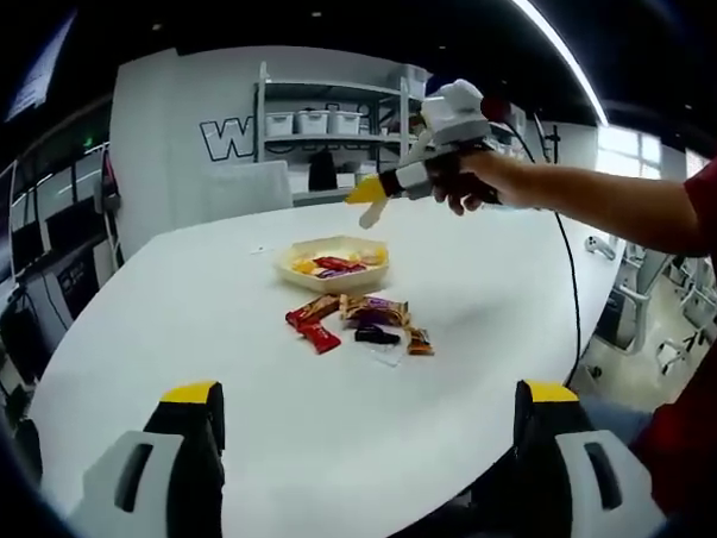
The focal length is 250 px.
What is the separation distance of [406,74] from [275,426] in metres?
3.115

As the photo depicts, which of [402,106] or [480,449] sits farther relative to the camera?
[402,106]

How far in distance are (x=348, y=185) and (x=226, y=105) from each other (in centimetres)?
164.9

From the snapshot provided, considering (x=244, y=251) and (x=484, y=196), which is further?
(x=244, y=251)

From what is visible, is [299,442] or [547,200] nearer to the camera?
[299,442]

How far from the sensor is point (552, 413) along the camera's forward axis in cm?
6.0

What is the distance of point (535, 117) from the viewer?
4.344 ft

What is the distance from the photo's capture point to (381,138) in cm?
230.4

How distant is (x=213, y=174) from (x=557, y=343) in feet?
4.408

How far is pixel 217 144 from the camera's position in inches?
81.23

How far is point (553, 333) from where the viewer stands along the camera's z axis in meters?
0.258

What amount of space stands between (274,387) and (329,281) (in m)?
0.176

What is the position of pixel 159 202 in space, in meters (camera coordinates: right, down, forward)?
(-1.951, -0.660, 1.835)

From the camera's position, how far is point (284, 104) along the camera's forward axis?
2.203 m

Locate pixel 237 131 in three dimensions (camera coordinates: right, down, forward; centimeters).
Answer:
(-127.2, -143.6, 212.3)

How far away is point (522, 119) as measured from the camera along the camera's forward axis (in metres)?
3.490

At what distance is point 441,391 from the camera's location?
20.5 cm

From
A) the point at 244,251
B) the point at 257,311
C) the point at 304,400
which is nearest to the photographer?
the point at 304,400

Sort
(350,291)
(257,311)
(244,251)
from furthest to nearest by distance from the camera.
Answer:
(244,251)
(350,291)
(257,311)

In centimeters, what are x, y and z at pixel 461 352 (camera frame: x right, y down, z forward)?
(11.4, 9.2, 25.0)

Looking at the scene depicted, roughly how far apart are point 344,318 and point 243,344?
0.129m

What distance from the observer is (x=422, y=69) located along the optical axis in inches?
87.48

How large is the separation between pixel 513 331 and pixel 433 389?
15.1 cm
